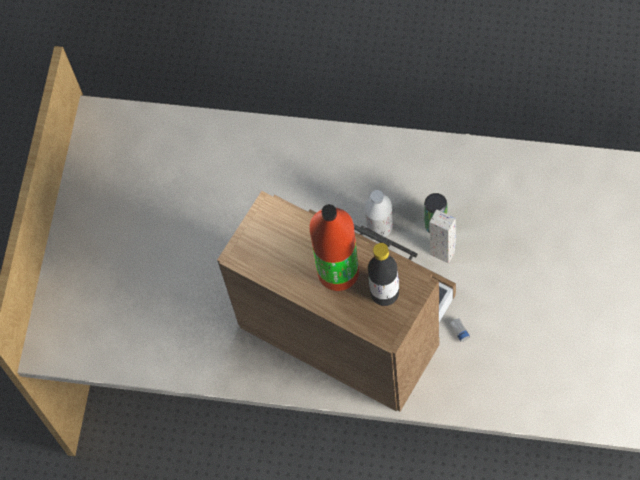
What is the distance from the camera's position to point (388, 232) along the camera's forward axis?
13.081 ft

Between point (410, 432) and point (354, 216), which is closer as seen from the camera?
point (354, 216)

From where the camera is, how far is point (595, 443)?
3768 mm

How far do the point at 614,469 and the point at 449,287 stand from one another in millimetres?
900

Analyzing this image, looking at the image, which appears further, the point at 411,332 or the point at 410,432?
the point at 410,432

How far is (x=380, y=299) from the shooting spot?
3467 mm

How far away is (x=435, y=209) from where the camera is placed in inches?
152.37

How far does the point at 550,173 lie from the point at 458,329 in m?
0.464

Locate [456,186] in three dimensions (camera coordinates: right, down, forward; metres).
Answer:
(0.327, -0.128, 4.036)

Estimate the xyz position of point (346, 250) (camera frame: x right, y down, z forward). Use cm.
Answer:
(5.3, 2.1, 334.3)

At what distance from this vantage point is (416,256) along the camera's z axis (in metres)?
3.913

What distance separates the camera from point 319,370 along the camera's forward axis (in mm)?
3877

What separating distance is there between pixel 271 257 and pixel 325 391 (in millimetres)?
445

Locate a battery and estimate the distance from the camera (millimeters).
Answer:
[460,330], 3865 millimeters

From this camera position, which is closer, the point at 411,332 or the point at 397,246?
the point at 411,332

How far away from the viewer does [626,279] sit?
3914mm

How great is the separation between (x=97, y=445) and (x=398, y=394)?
1166 millimetres

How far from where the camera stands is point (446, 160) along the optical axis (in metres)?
4.065
